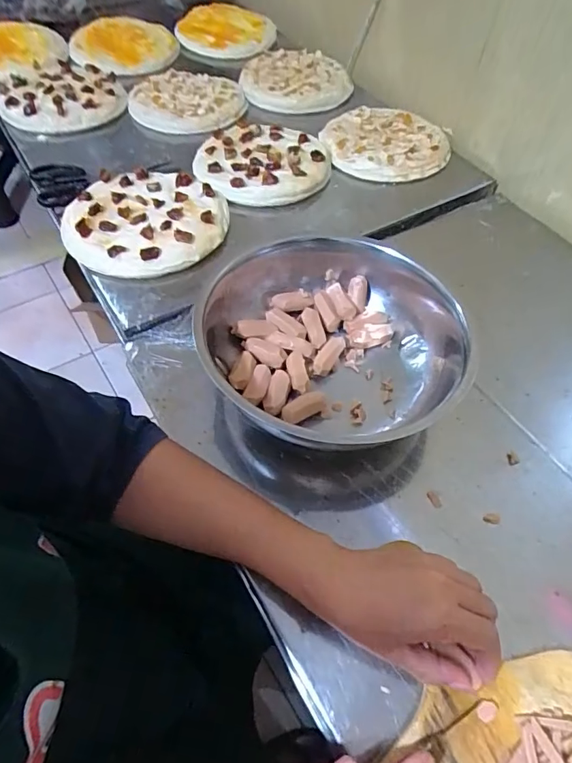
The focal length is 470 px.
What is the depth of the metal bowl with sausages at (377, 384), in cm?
48.4
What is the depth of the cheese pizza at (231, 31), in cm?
102.3
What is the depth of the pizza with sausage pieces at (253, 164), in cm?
69.3
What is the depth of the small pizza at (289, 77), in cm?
87.5
